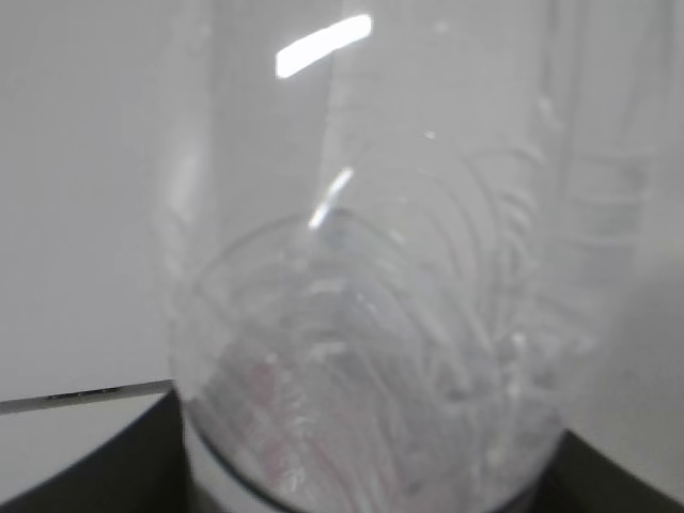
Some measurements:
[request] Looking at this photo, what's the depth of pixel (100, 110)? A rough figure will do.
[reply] 34 centimeters
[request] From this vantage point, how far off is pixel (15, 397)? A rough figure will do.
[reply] 32 centimeters
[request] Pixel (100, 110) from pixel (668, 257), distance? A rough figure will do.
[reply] 33 centimeters
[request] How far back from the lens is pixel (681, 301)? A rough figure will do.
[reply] 21 centimeters
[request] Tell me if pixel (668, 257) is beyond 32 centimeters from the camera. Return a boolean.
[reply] False
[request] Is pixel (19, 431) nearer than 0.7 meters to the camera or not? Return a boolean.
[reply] True
